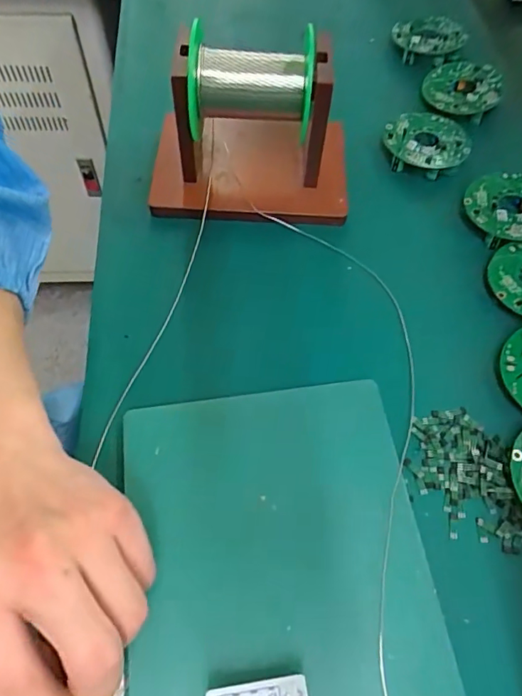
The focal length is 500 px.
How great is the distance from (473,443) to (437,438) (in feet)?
0.067

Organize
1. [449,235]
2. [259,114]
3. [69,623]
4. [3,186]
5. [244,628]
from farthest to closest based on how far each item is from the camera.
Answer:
1. [449,235]
2. [259,114]
3. [3,186]
4. [244,628]
5. [69,623]

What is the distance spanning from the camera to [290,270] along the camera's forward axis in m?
0.351

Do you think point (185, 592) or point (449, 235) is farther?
point (449, 235)

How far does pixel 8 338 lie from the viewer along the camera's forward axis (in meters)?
0.250

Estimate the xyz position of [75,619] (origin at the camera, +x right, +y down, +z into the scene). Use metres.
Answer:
(-0.067, 0.097, 0.179)

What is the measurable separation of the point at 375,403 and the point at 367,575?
8.9 cm

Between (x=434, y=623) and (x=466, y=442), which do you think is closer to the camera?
(x=434, y=623)

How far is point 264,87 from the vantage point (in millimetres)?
311

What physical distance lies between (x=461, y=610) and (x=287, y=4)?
25.90 inches

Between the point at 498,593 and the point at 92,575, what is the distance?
0.191 m

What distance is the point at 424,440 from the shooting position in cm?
28.1

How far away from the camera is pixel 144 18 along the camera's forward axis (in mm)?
515

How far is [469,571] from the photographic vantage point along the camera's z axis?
9.85 inches

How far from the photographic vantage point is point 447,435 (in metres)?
0.282

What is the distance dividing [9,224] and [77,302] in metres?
0.952

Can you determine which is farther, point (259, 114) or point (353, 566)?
point (259, 114)

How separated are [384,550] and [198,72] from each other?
0.959ft

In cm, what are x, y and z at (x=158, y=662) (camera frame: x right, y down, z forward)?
(-4.6, 14.2, 22.6)

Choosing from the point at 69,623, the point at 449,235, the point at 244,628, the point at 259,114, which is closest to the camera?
the point at 69,623

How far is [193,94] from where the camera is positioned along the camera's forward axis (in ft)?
0.995

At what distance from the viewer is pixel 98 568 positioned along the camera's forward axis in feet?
0.644

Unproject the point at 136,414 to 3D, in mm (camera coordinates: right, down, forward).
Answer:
(-70, 37, 279)
